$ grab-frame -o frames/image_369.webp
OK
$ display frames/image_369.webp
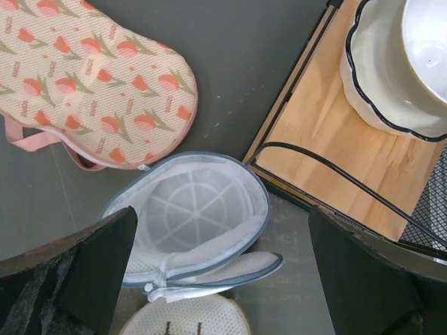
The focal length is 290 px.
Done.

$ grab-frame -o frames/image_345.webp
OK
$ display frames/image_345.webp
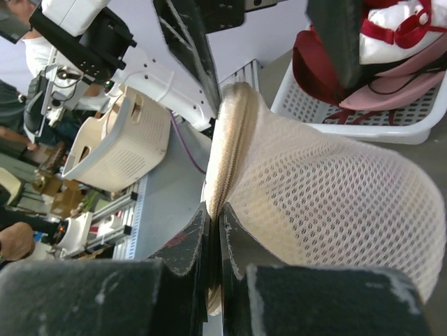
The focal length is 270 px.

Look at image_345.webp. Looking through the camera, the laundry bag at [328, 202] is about 17.5 centimeters away.
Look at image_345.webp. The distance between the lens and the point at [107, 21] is 41.2 centimeters.
